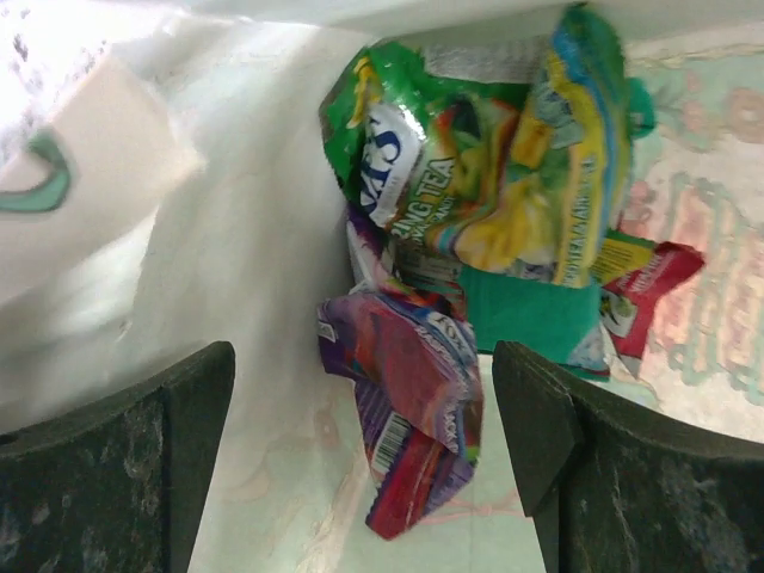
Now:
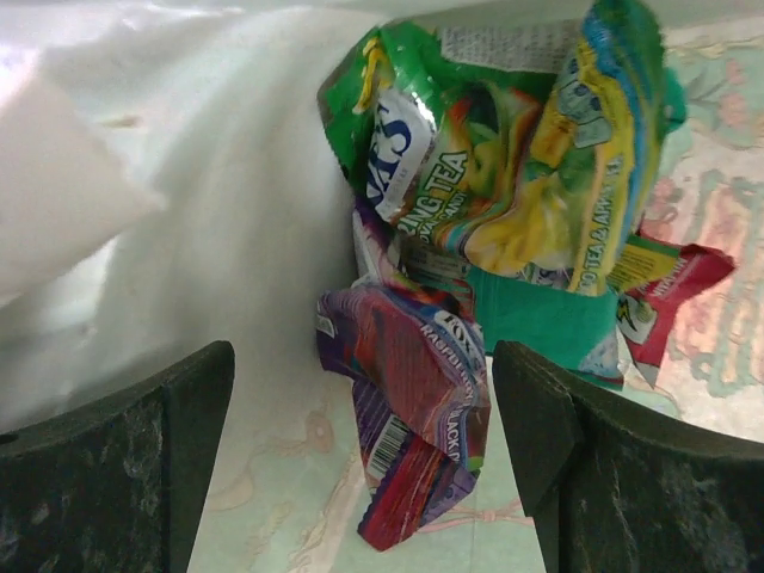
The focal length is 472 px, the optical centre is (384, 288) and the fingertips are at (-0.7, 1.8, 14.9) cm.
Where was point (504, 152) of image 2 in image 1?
[487, 157]
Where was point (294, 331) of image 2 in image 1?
[298, 336]
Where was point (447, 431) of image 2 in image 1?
[445, 424]
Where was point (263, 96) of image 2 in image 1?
[270, 114]
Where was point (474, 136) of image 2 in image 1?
[459, 144]
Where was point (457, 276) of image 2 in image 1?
[449, 278]
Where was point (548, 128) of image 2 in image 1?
[526, 132]
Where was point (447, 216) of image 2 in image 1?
[437, 219]
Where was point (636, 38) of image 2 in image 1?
[600, 49]
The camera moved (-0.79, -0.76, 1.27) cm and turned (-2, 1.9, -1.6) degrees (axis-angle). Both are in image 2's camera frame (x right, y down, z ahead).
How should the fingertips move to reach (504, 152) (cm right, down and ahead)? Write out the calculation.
Same point in image 1: (487, 157)
Lens distortion: small
Corrected for the turn = (487, 157) rotated by (2, -1.9, 1.6) degrees = (476, 143)
Disparity in x = 476 - 504 = -28 px
Pixels from centre = 476 - 384 = 92 px
Depth = (focal length * move right - pixels from centre * move ahead) / disparity = (472 * (-0.79) - 92 * 1.27) / (-28) = (-372.88 - 116.84) / (-28) = -489.72 / (-28) = 17.5 cm
Right of the camera = (x - centre x) * depth / focal length = (504 - 384) * 17.5 / 472 = 4.4 cm
Down from the camera = (y - centre y) * depth / focal length = (152 - 288) * 17.5 / 472 = -5.0 cm
From the fingertips = (right, down, depth) - fingertips = (4.4, -5.0, 17.5) - (-0.7, 1.8, 14.9) = (5.1, -6.8, 2.6) cm
Is that point where the fingertips would close? no
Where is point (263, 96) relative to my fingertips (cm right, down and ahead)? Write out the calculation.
Same point in image 1: (270, 114)
Lens distortion: small
Corrected for the turn = (270, 114) rotated by (2, -1.9, 1.6) degrees = (257, 90)
Disparity in x = 257 - 263 = -6 px, too small to triangulate
Depth ≈ 15.4 cm
Right of the camera = (x - centre x) * depth / focal length = (263 - 384) * 15.4 / 472 = -3.9 cm
Down from the camera = (y - centre y) * depth / focal length = (96 - 288) * 15.4 / 472 = -6.3 cm
From the fingertips = (right, down, depth) - fingertips = (-3.9, -6.3, 15.4) - (-0.7, 1.8, 14.9) = (-3.2, -8.1, 0.5) cm
Is that point where the fingertips would close? no
